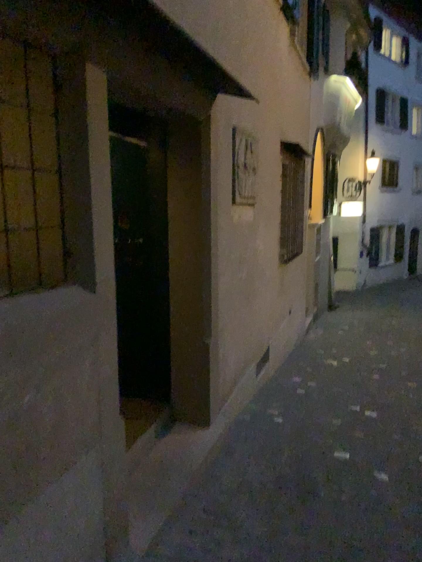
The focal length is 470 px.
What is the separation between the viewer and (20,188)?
1735 mm

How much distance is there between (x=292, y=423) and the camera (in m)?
4.07

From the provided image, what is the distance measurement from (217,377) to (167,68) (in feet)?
7.02

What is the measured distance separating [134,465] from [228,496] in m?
0.61

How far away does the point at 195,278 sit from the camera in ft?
10.6

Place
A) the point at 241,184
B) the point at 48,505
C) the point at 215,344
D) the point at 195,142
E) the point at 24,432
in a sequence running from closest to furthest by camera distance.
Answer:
the point at 24,432, the point at 48,505, the point at 195,142, the point at 215,344, the point at 241,184

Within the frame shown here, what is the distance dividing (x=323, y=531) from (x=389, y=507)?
56 cm

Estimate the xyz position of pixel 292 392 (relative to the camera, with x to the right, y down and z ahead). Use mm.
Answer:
(869, 1250, 4953)

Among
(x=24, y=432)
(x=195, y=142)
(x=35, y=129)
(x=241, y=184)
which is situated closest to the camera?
(x=24, y=432)

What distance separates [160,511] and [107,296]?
4.31 feet

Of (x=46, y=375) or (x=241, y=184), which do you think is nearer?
(x=46, y=375)

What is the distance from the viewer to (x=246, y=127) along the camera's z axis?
3939 millimetres

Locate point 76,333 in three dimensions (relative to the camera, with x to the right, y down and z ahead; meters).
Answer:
(-0.49, 0.22, 1.73)

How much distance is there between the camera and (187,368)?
330cm

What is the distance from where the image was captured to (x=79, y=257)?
177cm

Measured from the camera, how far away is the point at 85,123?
172 centimetres

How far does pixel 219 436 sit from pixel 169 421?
0.39 metres

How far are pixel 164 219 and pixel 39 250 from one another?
4.78ft

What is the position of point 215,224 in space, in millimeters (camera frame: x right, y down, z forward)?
(37, -359, 3301)

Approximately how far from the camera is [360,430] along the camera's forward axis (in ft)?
13.1

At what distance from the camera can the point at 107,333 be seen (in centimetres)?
193

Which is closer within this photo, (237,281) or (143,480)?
(143,480)

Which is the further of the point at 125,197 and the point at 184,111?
the point at 125,197
